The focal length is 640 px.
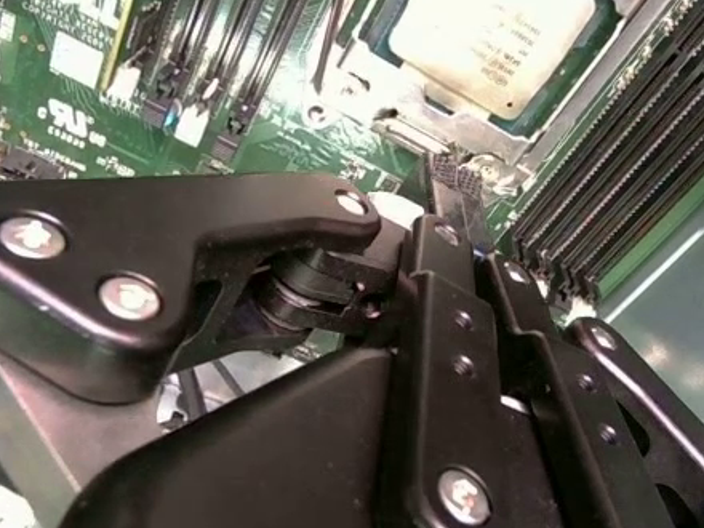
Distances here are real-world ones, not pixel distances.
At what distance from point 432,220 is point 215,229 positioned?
5.4 centimetres

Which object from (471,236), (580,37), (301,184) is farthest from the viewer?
(580,37)

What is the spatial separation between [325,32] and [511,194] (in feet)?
0.244

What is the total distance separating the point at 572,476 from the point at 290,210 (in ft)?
0.199

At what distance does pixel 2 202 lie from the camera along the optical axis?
78 mm

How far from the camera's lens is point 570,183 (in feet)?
0.645

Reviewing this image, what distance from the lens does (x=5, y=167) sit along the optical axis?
21.1 cm

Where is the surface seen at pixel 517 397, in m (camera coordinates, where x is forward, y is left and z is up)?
(0.103, -0.028, -0.022)

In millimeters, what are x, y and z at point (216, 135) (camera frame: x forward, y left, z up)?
(181, 37, 35)

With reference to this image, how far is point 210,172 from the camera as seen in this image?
0.679ft

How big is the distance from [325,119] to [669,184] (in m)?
0.108

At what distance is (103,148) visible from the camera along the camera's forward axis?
0.679 feet

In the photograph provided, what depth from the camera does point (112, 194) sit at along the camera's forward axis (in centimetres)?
9.0

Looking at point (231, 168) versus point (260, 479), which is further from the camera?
point (231, 168)

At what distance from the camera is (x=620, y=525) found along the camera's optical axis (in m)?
0.071

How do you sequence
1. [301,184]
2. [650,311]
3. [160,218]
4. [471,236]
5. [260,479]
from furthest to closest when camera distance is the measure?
[650,311] > [471,236] > [301,184] > [160,218] > [260,479]

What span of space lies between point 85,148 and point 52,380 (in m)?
0.151

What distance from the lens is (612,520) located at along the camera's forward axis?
7.2 cm

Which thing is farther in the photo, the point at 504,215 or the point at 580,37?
the point at 504,215

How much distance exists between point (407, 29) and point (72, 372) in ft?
0.429

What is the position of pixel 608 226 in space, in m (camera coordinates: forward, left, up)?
(0.203, -0.084, 0.012)

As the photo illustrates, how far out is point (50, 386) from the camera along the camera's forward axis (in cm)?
7.4

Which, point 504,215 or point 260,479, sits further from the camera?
point 504,215
